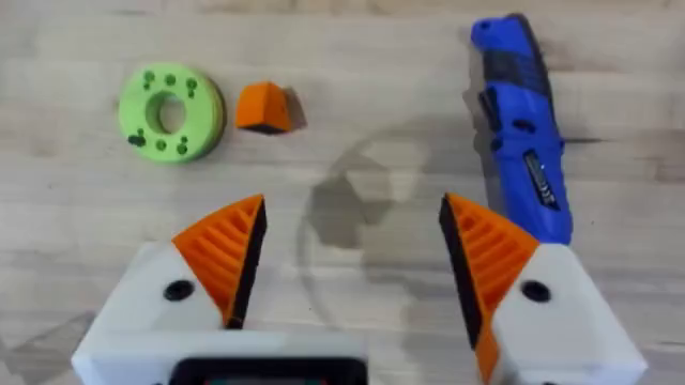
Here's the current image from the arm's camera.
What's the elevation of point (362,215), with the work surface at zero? 0.0 cm
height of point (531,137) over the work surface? 4.2 cm
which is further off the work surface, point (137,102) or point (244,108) point (244,108)
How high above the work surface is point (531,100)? 3.9 cm
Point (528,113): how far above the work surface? 4.0 cm
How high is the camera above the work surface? 35.0 cm
